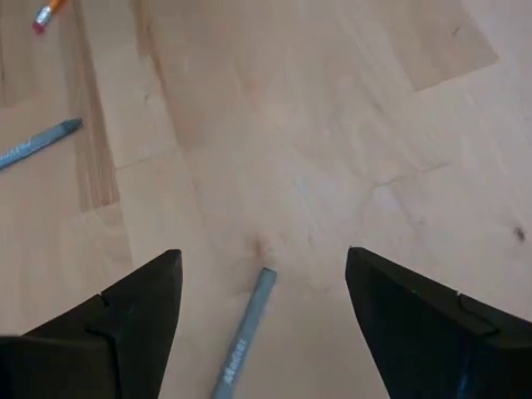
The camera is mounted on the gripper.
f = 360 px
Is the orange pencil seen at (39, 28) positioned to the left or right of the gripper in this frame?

I'm going with left.

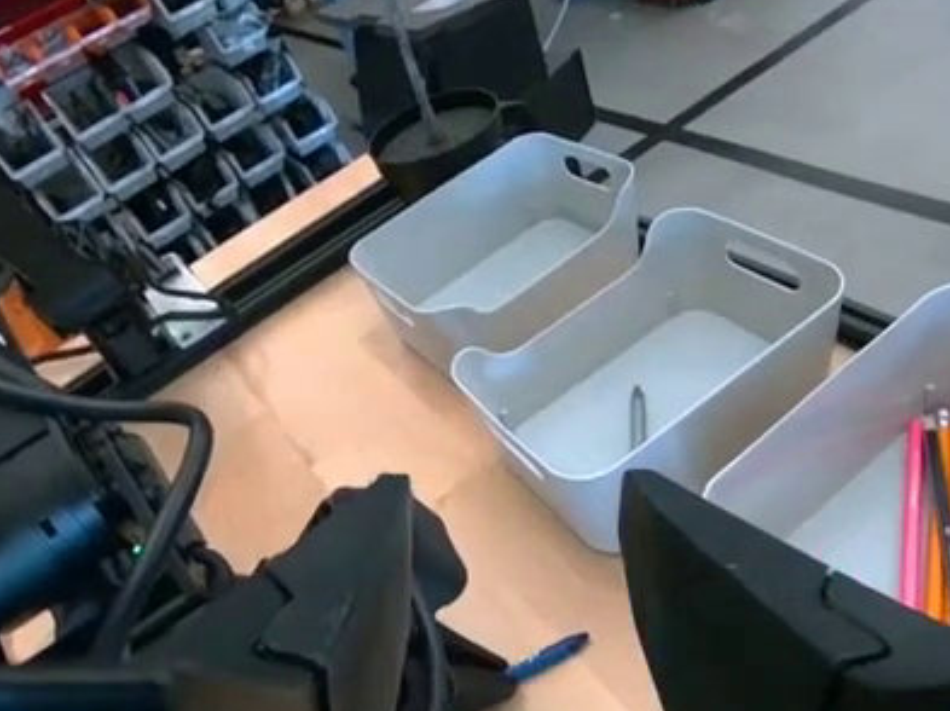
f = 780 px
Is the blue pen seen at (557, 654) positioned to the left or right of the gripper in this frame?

I'm going with right.

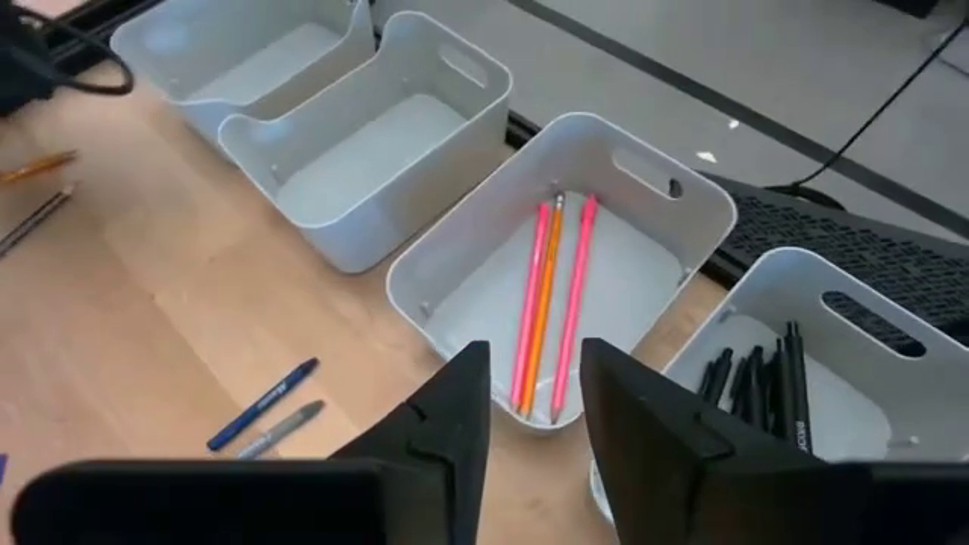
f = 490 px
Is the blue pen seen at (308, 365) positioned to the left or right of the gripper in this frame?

I'm going with left.

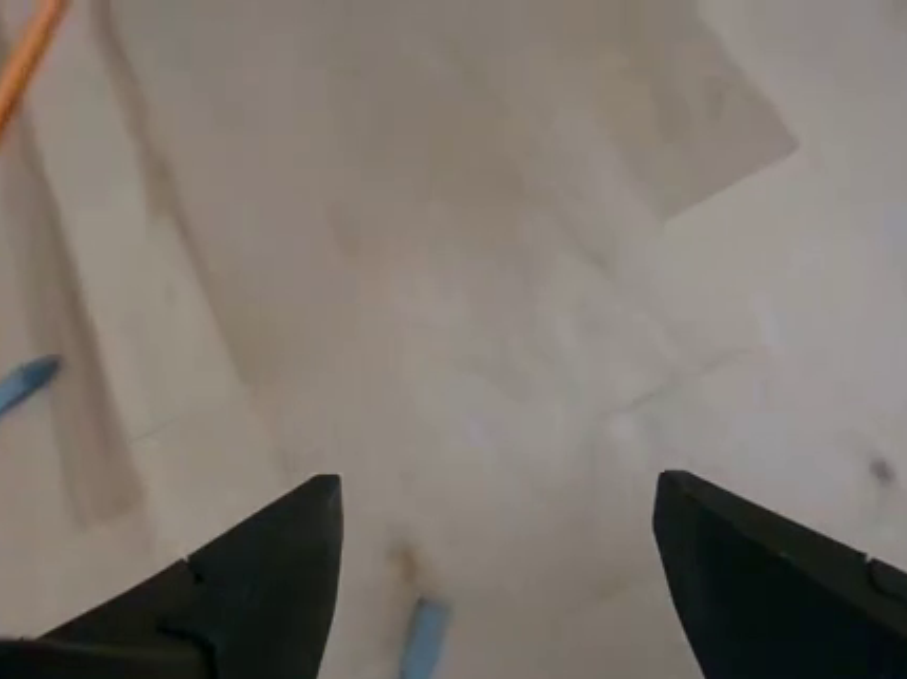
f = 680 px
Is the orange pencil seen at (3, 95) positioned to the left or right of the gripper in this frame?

I'm going with left.

